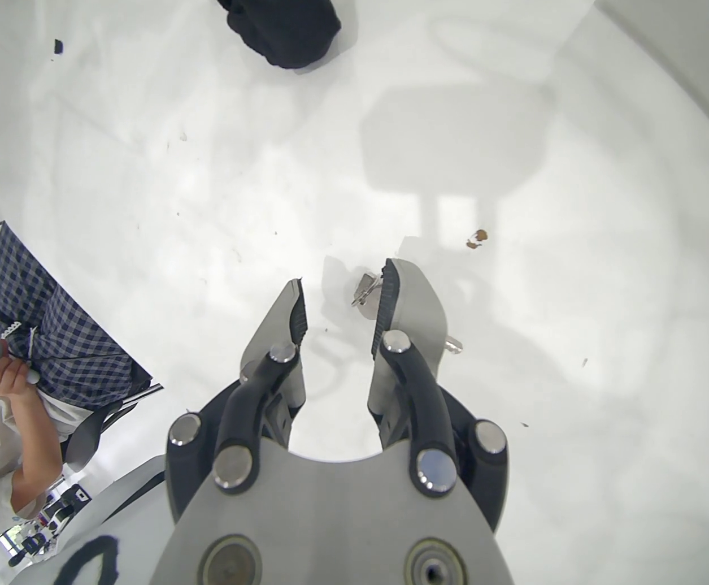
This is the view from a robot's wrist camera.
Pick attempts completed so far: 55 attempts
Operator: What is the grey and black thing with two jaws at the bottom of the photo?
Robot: It is a robot gripper.
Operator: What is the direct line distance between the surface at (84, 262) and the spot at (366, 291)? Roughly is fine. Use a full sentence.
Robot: Taking depth into account, the surface at (84, 262) and the spot at (366, 291) are 0.29 metres apart.
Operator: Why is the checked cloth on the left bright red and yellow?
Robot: It isn't red and yellow; the checked cloth is dark blue with a paler pattern.
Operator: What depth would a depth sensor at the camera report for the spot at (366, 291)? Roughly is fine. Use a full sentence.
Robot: The spot at (366, 291) sits 0.15 metres from the camera.
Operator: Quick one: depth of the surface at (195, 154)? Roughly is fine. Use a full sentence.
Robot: From the lens, the surface at (195, 154) is about 0.15 metres away.
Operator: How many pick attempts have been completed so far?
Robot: 55 attempts
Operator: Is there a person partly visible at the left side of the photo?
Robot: Yes, part of a person can be seen at the left edge.
